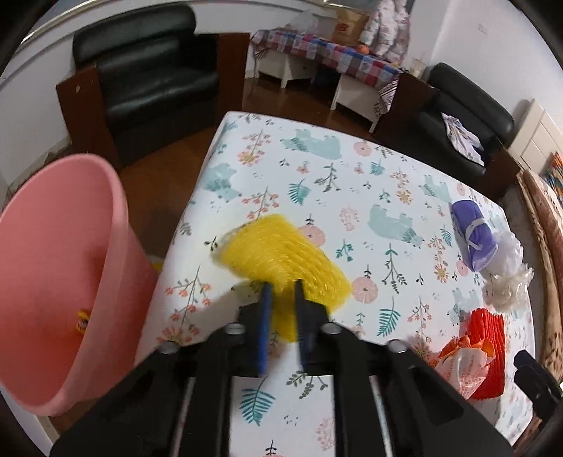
the spot at (x=389, y=83) vs the side table at pixel (x=327, y=56) farther ... side table at pixel (x=327, y=56)
distance from the side table at pixel (x=327, y=56) to the spot at (x=262, y=305) (m) ... 1.66
far object the spot at (x=323, y=235) vs the spot at (x=273, y=312) ... spot at (x=323, y=235)
point-to-point distance the spot at (x=249, y=239)–the spot at (x=273, y=312) (m) ... 0.05
